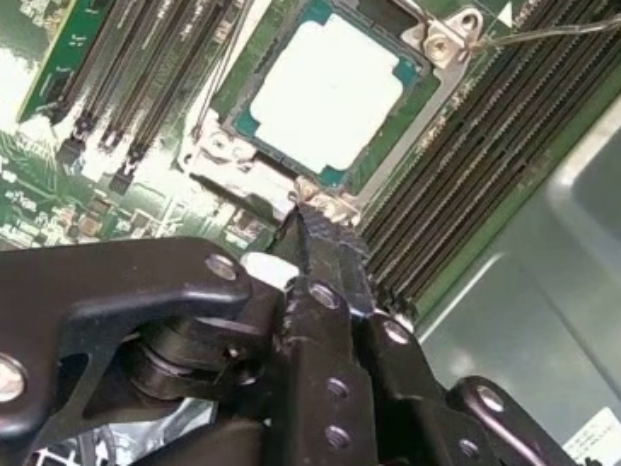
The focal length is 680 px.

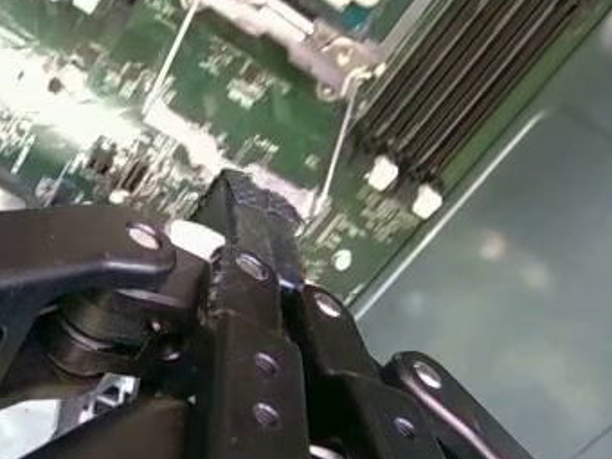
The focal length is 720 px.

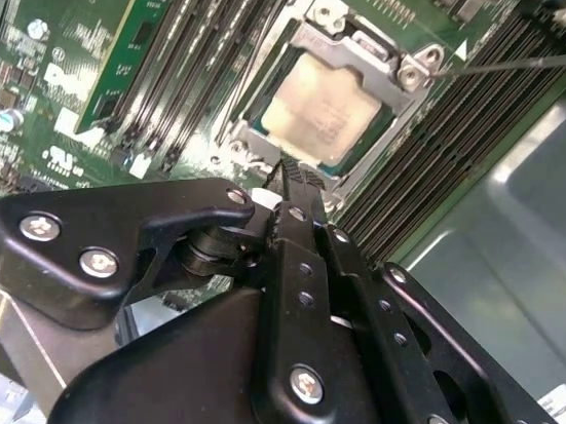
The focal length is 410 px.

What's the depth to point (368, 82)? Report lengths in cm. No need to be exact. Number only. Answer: 18
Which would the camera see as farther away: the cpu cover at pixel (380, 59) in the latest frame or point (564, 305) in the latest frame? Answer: cpu cover at pixel (380, 59) in the latest frame
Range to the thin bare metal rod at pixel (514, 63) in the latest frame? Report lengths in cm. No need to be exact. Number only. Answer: 18
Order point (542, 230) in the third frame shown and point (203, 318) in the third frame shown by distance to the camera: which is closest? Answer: point (203, 318) in the third frame shown
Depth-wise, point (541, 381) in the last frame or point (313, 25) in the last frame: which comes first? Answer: point (541, 381) in the last frame
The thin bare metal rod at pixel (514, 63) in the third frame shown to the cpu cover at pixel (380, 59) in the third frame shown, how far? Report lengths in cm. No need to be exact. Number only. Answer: 6
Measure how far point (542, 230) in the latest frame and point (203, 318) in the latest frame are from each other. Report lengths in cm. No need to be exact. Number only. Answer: 16
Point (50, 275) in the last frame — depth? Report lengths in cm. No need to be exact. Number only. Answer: 6
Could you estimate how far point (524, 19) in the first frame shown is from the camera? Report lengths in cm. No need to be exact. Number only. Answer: 24
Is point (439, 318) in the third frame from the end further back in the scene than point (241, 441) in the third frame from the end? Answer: yes
